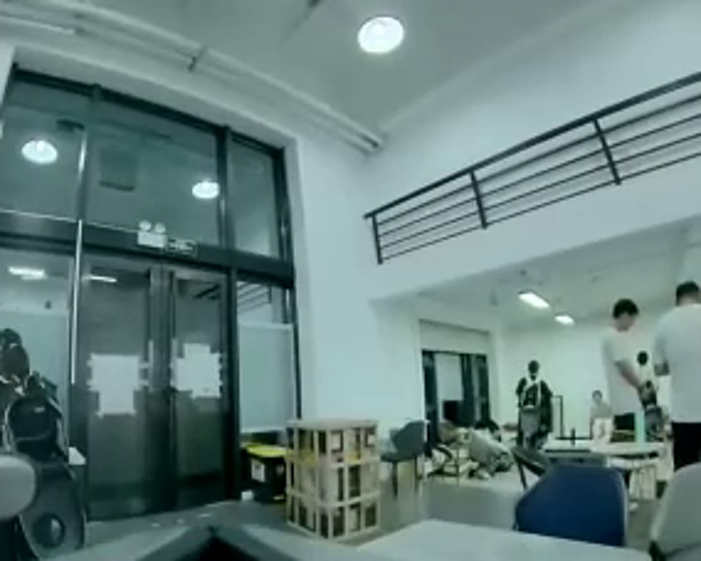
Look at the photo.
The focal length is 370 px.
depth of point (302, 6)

357.4 cm.

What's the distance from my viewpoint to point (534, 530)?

Point (534, 530) sits about 111.8 cm away.

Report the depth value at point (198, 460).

293.8 cm, roughly.

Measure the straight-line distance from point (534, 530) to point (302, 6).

446.5 cm or so.

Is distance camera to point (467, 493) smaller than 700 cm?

yes

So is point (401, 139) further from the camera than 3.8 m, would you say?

yes

